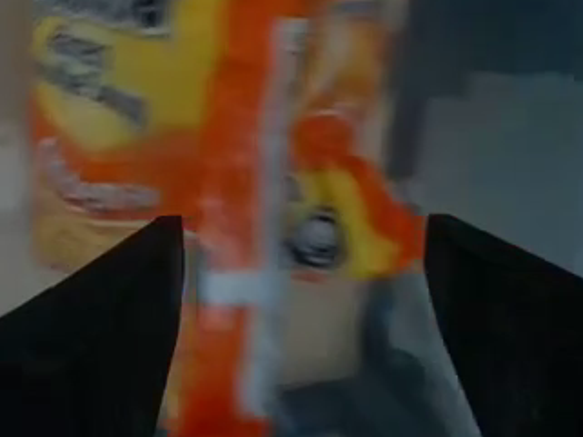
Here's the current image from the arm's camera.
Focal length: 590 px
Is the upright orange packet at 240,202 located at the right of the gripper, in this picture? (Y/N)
N
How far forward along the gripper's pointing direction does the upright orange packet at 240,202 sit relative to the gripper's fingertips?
1.8 centimeters
